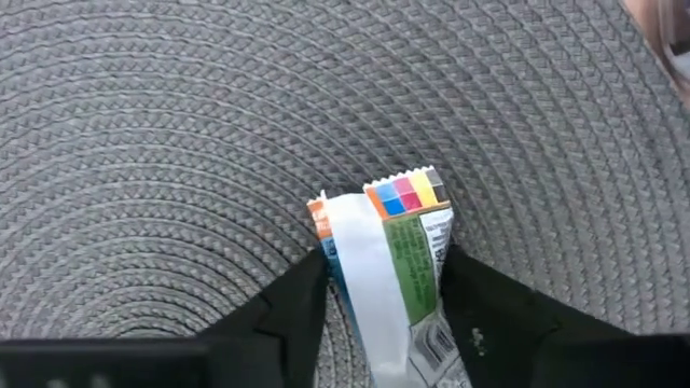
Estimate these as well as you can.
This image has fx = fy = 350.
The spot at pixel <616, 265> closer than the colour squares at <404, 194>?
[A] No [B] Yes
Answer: A
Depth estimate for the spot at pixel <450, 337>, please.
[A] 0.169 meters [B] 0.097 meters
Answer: B
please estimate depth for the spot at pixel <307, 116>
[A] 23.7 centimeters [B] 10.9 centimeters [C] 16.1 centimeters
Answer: B
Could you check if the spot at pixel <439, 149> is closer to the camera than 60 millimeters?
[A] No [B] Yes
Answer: A
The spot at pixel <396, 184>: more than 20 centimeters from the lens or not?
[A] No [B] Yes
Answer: A
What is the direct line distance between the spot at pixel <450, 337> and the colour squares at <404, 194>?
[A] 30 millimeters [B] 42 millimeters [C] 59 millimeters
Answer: B
